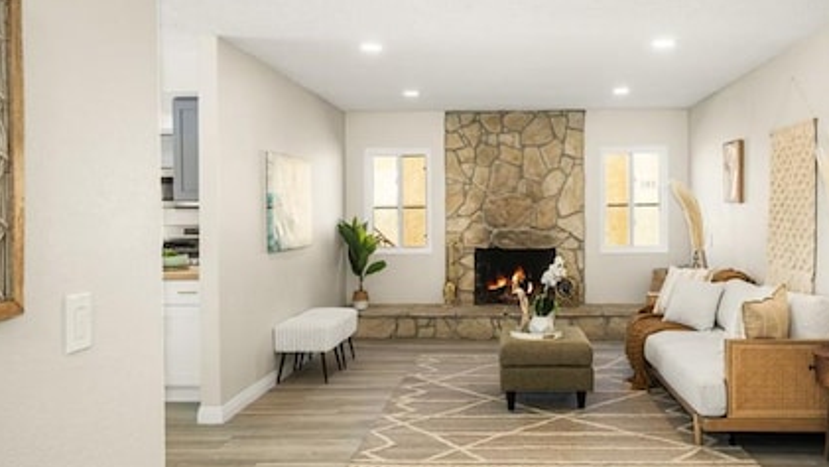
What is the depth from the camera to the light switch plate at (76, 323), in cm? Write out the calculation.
Opposite edges: (78, 293), (79, 352)
Real size parallel to the image plane ≈ 11.8 cm
Size in pixels = √((79 - 78)² + (352 - 293)²) = 59 px
Focal length ≈ 670 px
Depth = focal length · real size / size in pixels = 670 · 11.8 / 59 = 134.0 cm
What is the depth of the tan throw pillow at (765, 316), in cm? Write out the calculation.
Opposite edges: (778, 287), (778, 340)
Real size parallel to the image plane ≈ 30.2 cm
Size in pixels = 340 - 287 = 53 px
Depth = focal length · real size / size in pixels = 670 · 30.2 / 53 = 381.8 cm
